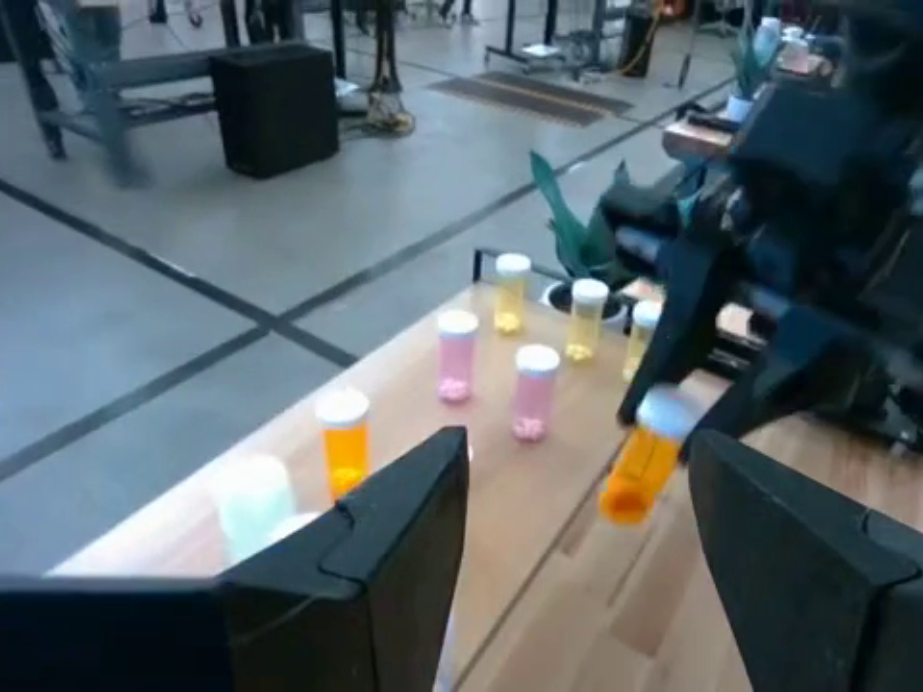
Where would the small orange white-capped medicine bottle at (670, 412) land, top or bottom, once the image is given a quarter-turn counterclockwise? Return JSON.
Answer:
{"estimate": "top"}
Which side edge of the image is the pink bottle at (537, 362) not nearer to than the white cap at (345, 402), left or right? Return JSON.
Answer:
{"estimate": "left"}
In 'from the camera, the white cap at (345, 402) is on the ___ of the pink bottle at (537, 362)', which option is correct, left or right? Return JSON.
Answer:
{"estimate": "left"}
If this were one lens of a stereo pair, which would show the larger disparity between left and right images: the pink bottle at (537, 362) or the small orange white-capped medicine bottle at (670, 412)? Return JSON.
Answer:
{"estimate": "the small orange white-capped medicine bottle"}
